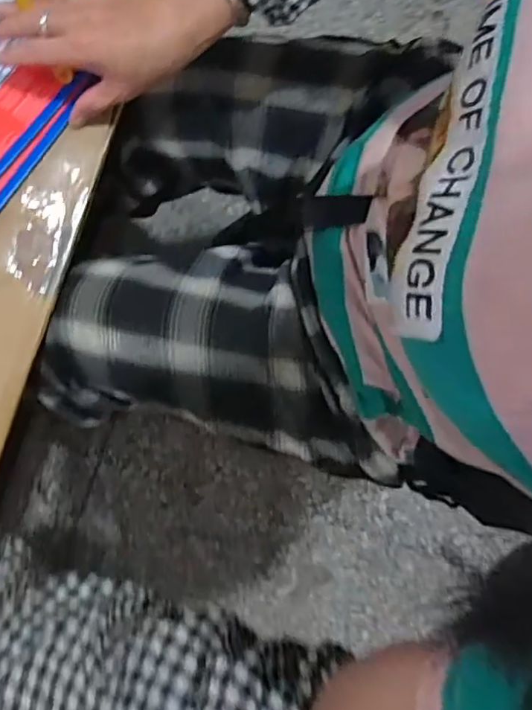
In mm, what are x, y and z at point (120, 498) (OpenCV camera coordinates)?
(-297, 264, 1147)

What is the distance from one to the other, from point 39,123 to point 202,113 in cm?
13.9

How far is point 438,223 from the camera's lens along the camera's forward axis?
0.797 feet

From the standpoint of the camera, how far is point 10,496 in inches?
42.36

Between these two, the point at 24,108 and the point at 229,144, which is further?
the point at 229,144

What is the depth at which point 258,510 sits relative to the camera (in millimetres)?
1227

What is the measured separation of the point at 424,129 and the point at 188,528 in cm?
99.2

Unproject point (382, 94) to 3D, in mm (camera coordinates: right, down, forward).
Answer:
(93, -220, 475)

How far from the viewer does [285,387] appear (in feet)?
1.559

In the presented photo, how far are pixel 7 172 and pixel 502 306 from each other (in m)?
0.354

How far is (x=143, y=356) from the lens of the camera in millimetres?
440

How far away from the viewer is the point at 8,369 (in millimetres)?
415

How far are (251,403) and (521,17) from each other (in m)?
0.325

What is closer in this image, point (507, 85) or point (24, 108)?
point (507, 85)

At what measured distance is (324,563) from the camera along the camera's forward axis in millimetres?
1283

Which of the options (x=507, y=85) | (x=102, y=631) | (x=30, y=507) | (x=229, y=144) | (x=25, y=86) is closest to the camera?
(x=507, y=85)

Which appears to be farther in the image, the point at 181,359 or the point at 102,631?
the point at 181,359

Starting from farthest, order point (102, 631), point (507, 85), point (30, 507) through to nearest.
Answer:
point (30, 507)
point (102, 631)
point (507, 85)

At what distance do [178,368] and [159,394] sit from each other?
35 mm

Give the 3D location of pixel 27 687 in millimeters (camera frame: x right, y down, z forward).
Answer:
(-132, 171, 324)

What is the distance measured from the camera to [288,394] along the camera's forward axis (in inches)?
19.00

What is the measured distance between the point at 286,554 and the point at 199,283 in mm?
896

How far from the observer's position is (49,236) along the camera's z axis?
0.415 metres
